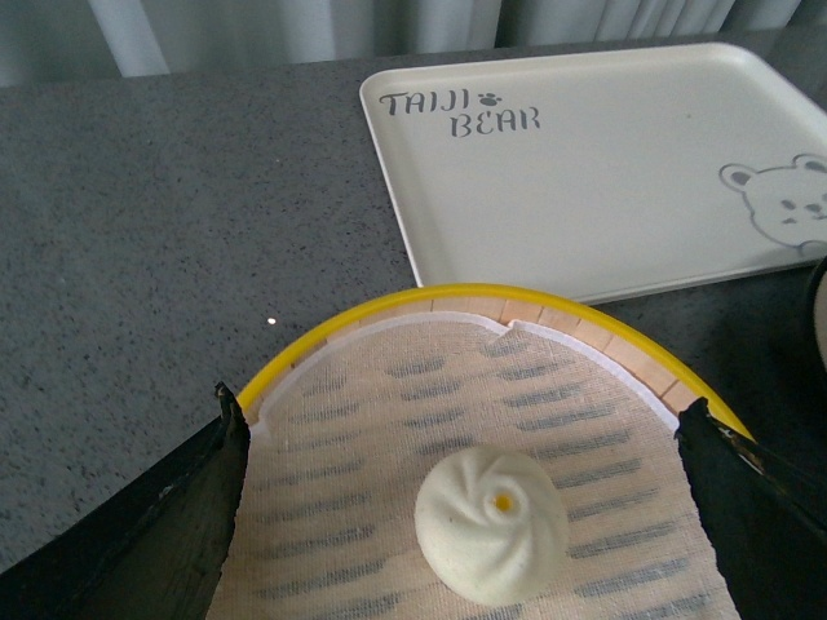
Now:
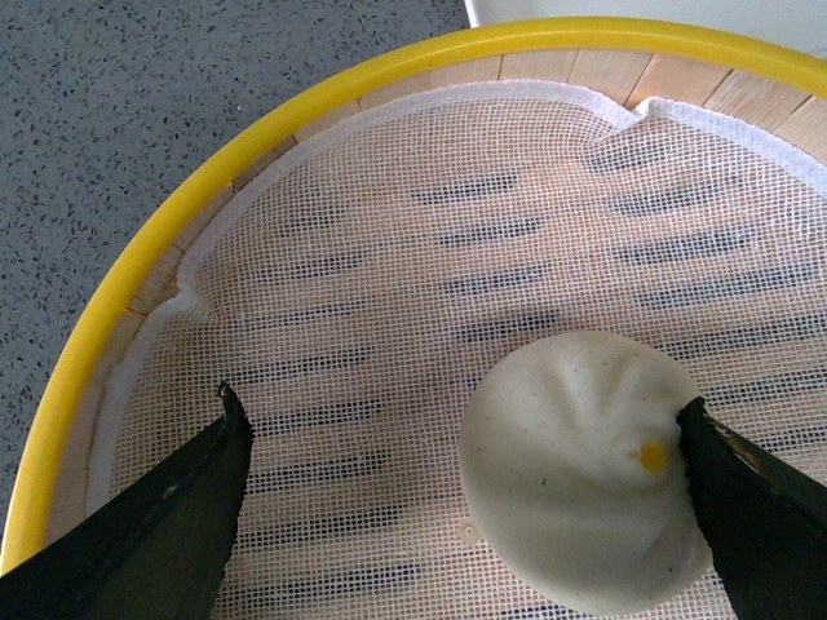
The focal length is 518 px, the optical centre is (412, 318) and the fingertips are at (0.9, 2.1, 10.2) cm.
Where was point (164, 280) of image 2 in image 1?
[253, 415]
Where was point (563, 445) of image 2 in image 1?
[460, 500]
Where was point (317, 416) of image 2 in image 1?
[331, 504]
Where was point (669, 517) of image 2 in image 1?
[515, 537]
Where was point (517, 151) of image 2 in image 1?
[447, 348]
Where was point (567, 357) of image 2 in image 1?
[467, 456]
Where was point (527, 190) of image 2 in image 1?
[453, 369]
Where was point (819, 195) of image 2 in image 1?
[606, 370]
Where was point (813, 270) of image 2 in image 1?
[612, 410]
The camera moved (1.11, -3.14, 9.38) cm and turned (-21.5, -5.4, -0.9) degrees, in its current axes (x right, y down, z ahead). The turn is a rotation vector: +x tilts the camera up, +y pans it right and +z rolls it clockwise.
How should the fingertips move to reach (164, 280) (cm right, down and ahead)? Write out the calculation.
Same point in image 1: (253, 415)
Lens distortion: small
With the camera's turn undone = (253, 415) rotated by (21.5, 5.4, 0.9) degrees = (305, 216)
Disparity in x = 305 - 164 = 141 px
Pixels from centre = 305 - 412 = -107 px
Depth = (focal length * move right - pixels from centre * move ahead) / disparity = (518 * 1.11 - (-107) * 9.38) / 141 = (574.98 - (-1003.66)) / 141 = 1578.64 / 141 = 11.2 cm
Right of the camera = (x - centre x) * depth / focal length = (164 - 412) * 11.2 / 518 = -5.4 cm
Down from the camera = (y - centre y) * depth / focal length = (280 - 318) * 11.2 / 518 = -0.8 cm
From the fingertips = (right, down, depth) - fingertips = (-5.4, -0.8, 11.2) - (0.9, 2.1, 10.2) = (-6.3, -2.9, 1.0) cm
Between the fingers? no
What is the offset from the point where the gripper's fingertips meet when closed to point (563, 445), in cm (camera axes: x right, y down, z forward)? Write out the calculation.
Same point in image 1: (460, 500)
Lens distortion: small
With the camera's turn undone = (460, 500) rotated by (21.5, 5.4, 0.9) degrees = (505, 301)
Disparity in y = 301 - 445 = -144 px
Pixels from centre = 301 - 318 = -17 px
Depth = (focal length * move down - pixels from centre * move ahead) / disparity = (518 * (-3.14) - (-17) * 9.38) / (-144) = (-1626.52 - (-159.46)) / (-144) = -1467.06 / (-144) = 10.2 cm
Right of the camera = (x - centre x) * depth / focal length = (563 - 412) * 10.2 / 518 = 3.0 cm
Down from the camera = (y - centre y) * depth / focal length = (445 - 318) * 10.2 / 518 = 2.5 cm
From the fingertips = (right, down, depth) - fingertips = (3.0, 2.5, 10.2) - (0.9, 2.1, 10.2) = (2.1, 0.4, 0.0) cm
Between the fingers? maybe
